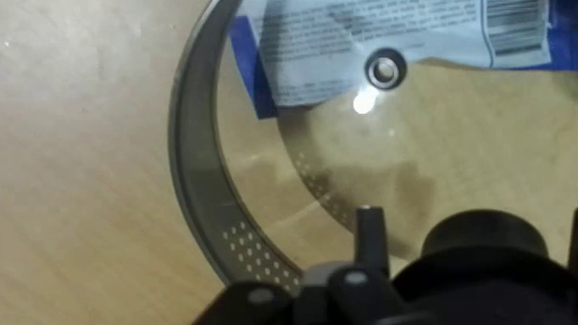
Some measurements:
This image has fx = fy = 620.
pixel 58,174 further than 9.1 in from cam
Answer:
yes
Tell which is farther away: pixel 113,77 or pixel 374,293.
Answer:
pixel 113,77
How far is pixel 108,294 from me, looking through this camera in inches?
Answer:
13.1
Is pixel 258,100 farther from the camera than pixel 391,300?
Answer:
yes
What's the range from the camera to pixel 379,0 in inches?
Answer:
8.4
